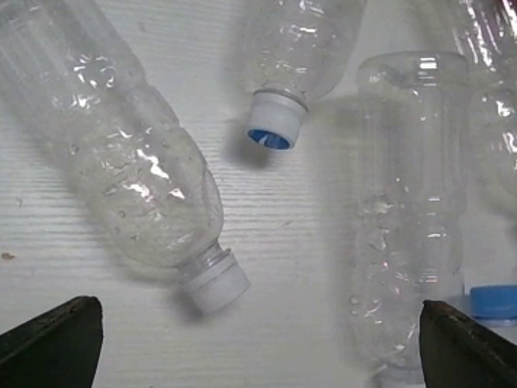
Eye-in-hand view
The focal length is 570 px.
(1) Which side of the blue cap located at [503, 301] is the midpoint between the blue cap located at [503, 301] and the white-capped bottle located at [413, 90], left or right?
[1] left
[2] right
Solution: 1
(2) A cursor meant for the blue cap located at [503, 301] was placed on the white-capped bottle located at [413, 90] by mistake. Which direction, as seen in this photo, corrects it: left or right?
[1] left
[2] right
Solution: 2
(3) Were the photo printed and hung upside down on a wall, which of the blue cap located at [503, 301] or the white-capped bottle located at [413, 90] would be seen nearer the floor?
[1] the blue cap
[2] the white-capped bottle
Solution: 2
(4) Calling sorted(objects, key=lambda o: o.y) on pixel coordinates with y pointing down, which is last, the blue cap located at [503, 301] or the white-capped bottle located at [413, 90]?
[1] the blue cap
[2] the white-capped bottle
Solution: 1
